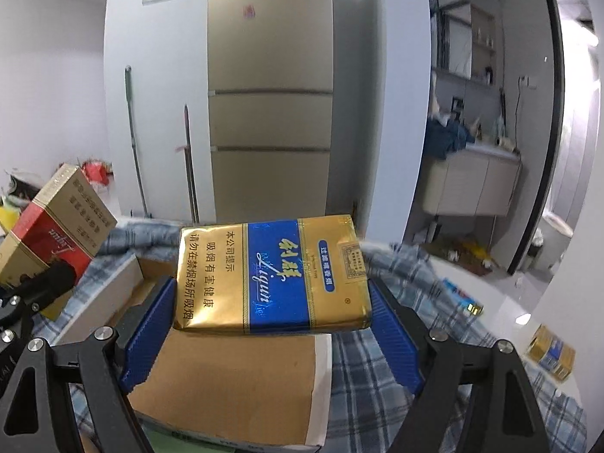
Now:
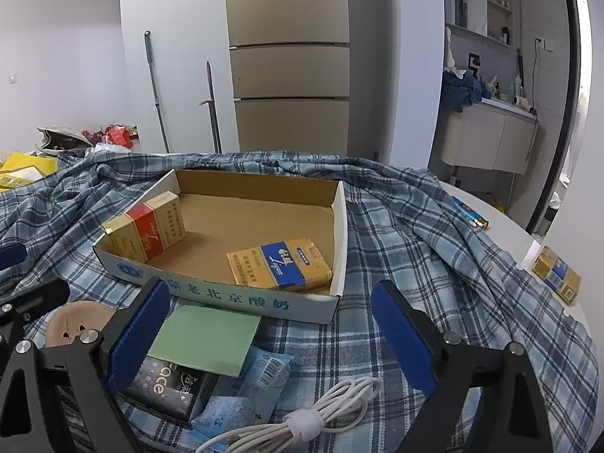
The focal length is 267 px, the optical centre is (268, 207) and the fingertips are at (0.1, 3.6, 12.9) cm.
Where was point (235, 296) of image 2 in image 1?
[204, 437]
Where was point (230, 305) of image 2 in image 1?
[200, 439]
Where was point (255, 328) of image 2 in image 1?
out of view
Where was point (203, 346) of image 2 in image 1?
out of view
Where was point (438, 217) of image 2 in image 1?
[432, 320]
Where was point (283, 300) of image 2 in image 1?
[258, 446]
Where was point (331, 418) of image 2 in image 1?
out of view
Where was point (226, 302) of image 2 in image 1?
[195, 437]
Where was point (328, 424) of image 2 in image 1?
out of view
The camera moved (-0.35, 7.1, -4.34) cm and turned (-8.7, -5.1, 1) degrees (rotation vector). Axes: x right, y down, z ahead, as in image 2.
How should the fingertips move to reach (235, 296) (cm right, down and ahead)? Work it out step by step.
In image 1: (204, 437)
Lens distortion: too large to triangulate
Depth ≈ 20.1 cm
Right of the camera ≈ -2.6 cm
Down from the camera ≈ 7.0 cm
Offset = (right, down, depth) - fingertips = (-2.6, 7.0, 20.1) - (0.1, 3.6, 12.9) = (-2.7, 3.4, 7.2) cm
Between the fingers? no
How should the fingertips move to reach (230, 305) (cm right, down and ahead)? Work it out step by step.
In image 1: (200, 439)
Lens distortion: too large to triangulate
Depth ≈ 21.1 cm
Right of the camera ≈ -3.1 cm
Down from the camera ≈ 8.1 cm
Offset = (right, down, depth) - fingertips = (-3.1, 8.1, 21.1) - (0.1, 3.6, 12.9) = (-3.2, 4.5, 8.2) cm
Between the fingers? no
